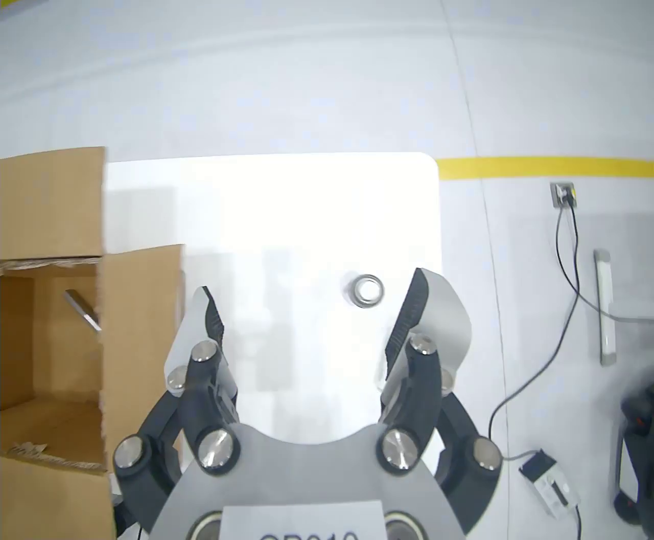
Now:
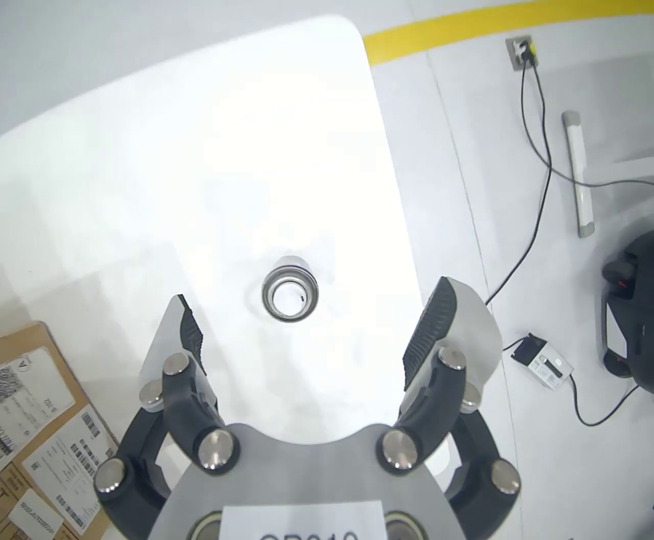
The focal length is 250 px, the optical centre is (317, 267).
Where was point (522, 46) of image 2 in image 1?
[564, 190]
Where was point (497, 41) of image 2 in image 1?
[542, 182]
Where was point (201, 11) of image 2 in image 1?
[324, 115]
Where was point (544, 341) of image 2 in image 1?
[554, 461]
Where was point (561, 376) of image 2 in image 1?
[566, 505]
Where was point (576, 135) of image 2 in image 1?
[604, 270]
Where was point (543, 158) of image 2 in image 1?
[572, 284]
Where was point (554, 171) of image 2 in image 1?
[581, 297]
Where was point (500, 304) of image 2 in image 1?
[515, 409]
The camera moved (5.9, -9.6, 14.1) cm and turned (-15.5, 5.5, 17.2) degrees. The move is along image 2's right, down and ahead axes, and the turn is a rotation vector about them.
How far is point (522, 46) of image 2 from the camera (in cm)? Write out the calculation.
Match in image 1: (564, 190)
Lens distortion: too large to triangulate
Depth ≈ 79.9 cm
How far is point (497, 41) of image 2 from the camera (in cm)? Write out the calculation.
Match in image 1: (542, 182)
Lens distortion: too large to triangulate
Depth ≈ 79.6 cm
